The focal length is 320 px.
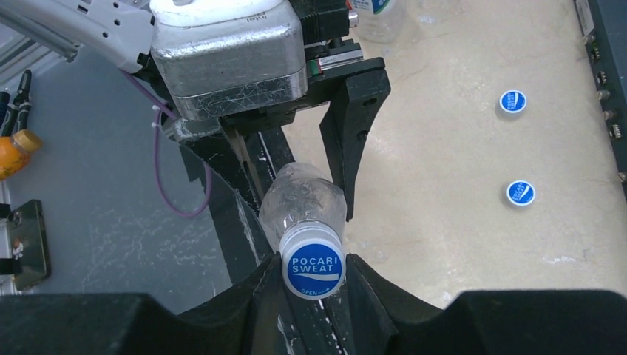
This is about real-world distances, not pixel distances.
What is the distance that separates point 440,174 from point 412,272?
4.92 inches

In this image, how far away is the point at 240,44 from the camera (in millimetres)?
87

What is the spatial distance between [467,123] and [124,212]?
0.537 m

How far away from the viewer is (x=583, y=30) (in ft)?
1.239

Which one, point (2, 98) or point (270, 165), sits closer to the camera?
point (270, 165)

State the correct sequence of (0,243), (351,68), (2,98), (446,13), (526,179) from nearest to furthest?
(351,68) → (526,179) → (446,13) → (0,243) → (2,98)

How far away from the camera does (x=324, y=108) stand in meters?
0.463

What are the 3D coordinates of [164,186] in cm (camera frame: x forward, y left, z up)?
(51.1, 24.7, -0.7)

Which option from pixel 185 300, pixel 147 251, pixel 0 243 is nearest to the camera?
pixel 185 300

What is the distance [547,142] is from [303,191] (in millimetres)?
336

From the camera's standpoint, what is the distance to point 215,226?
47.1cm

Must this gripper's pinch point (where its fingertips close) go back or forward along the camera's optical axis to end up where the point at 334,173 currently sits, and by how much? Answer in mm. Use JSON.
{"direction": "forward", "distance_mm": 80}

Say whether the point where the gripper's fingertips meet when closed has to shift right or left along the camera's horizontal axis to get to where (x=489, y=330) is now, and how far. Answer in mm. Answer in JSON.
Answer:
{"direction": "right", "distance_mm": 21}

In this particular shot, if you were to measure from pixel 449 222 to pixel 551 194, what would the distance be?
0.378 ft

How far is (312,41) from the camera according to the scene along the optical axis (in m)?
0.102

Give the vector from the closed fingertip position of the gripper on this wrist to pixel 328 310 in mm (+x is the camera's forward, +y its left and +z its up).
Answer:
(264, -14, -129)

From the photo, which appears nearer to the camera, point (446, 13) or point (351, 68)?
point (351, 68)

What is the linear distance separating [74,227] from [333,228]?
58.3 centimetres

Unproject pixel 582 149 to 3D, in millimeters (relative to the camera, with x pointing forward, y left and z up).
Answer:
(360, -299, 37)

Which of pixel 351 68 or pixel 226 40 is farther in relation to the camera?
pixel 351 68

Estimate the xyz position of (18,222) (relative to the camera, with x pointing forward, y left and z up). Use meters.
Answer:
(0.579, 0.550, -0.076)

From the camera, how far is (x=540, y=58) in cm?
39.0

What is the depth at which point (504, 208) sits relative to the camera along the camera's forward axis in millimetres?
372

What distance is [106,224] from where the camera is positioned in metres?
0.532

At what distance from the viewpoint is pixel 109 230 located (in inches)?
20.82

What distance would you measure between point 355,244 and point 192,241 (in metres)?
0.244

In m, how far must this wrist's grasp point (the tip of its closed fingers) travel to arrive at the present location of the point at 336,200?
0.052
